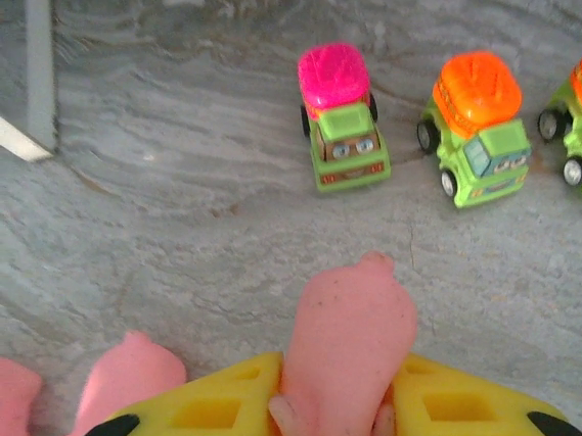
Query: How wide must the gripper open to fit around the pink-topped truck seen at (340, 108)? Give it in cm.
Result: Roughly 3.2 centimeters.
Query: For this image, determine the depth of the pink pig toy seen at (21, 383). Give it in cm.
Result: Roughly 13.2 centimeters.
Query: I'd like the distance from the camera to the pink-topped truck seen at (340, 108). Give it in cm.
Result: Roughly 14.3 centimeters.
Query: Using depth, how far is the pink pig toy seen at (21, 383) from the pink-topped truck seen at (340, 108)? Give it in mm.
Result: Roughly 143 millimeters.
